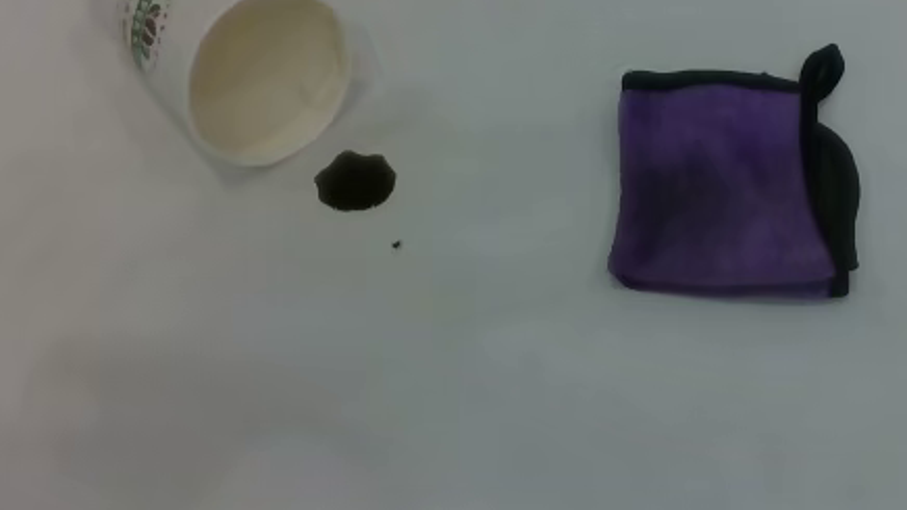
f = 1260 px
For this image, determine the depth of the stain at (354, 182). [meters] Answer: 0.610 meters
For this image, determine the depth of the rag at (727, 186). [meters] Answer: 0.585 meters
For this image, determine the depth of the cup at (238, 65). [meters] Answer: 0.620 meters
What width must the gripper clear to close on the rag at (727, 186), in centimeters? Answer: 10.9 centimeters
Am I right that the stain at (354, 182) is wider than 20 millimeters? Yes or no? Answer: yes
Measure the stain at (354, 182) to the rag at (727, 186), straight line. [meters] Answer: 0.179 meters
